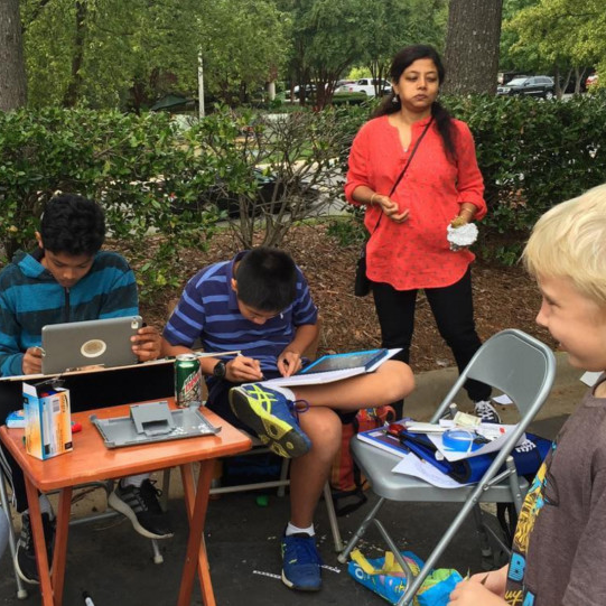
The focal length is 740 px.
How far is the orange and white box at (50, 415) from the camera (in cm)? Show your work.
Edge pixels: (45, 381), (48, 459)
True size across the view ≈ 24.1 cm
Apparent size = √((48 − 45)² + (459 − 381)²) = 78 px
Distance from the camera = focal length × true size ÷ apparent size = 740 × 24.1 ÷ 78 = 228.6 cm
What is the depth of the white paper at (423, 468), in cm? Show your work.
Edge pixels: (397, 463), (465, 486)
True size across the view ≈ 26.3 cm
Apparent size = √((465 − 397)² + (486 − 463)²) = 72 px
Distance from the camera = focal length × true size ÷ apparent size = 740 × 26.3 ÷ 72 = 270.3 cm
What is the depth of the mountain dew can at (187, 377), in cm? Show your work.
Edge pixels: (188, 353), (189, 407)
True size across the view ≈ 19.1 cm
Apparent size = √((189 − 188)² + (407 − 353)²) = 54 px
Distance from the camera = focal length × true size ÷ apparent size = 740 × 19.1 ÷ 54 = 261.7 cm
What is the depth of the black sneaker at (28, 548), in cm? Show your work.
Edge pixels: (43, 512), (37, 584)
True size across the view ≈ 28.9 cm
Apparent size = √((43 − 37)² + (584 − 512)²) = 72 px
Distance from the camera = focal length × true size ÷ apparent size = 740 × 28.9 ÷ 72 = 297.0 cm
